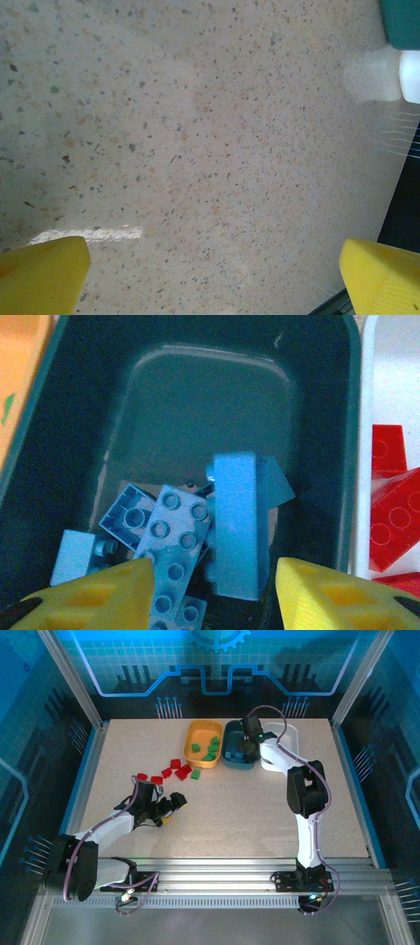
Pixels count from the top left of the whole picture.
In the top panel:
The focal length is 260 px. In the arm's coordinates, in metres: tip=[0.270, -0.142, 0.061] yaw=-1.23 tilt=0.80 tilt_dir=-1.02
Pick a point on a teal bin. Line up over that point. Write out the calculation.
Teal bin: pixel (401, 19)
Spot straight below the gripper: (141, 202)
Offset right in the picture ≈ 0.296 m
Offset up in the picture ≈ 0.115 m
Picture right, in the arm's axes = (cos(yaw), sin(yaw)) = (cos(-1.23), sin(-1.23)) = (0.334, -0.942)
Picture up, in the arm's axes = (-sin(yaw), cos(yaw)) = (0.942, 0.334)
Move = offset right × picture right + offset up × picture up = 0.296 × (0.334, -0.942) + 0.115 × (0.942, 0.334) = (0.207, -0.240) m
New position = tip + move = (0.270, -0.142) + (0.207, -0.240) = (0.477, -0.382) m
Length of the move = √(0.207² + (-0.240)²) = 0.317 m
Lined up before moving (within 0.02 m)? 0.317 ≥ 0.02, so no
